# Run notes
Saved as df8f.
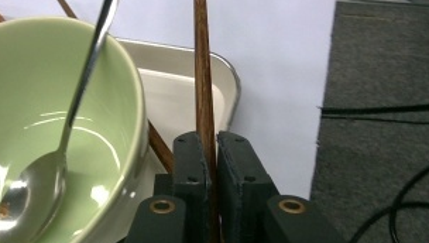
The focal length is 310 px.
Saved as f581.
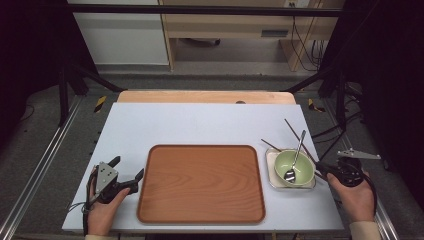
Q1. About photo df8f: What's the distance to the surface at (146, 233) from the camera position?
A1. Approx. 6.0 centimetres.

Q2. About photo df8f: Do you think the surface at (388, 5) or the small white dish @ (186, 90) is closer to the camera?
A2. The small white dish @ (186, 90).

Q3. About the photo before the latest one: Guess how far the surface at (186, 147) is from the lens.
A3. Approx. 9.5 centimetres.

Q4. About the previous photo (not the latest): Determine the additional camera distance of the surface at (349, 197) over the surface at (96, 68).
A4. Approx. 64.1 centimetres.

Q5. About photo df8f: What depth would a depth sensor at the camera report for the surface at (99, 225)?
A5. Approx. 8.6 centimetres.

